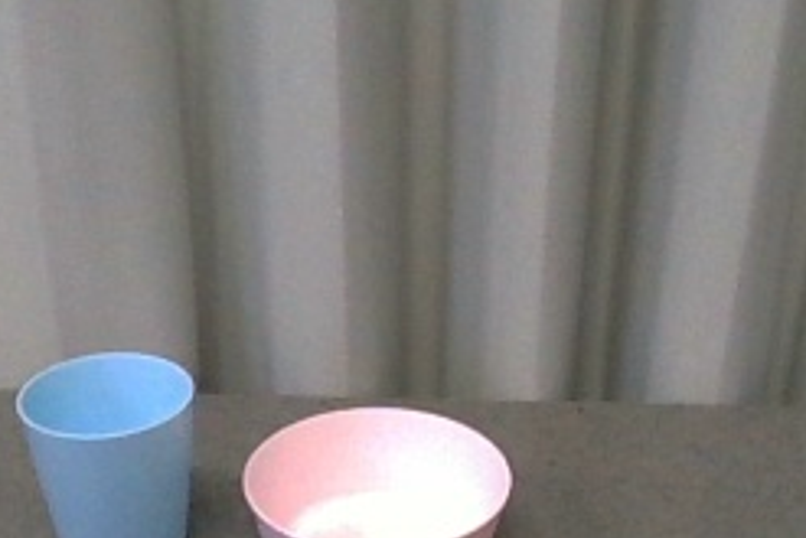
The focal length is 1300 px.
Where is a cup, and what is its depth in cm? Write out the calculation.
Pixel: (122, 392)
Edges: (34, 466), (190, 466)
Span in the image = 190 - 34 = 156 px
Real span ≈ 6.7 cm
Depth = focal length * real span / span in the image = 1300 * 6.7 / 156 = 55.8 cm
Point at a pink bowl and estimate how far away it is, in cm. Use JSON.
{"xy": [373, 503], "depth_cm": 63.5}
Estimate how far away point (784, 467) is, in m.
0.669
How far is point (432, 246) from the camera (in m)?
0.725
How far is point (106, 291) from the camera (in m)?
0.712
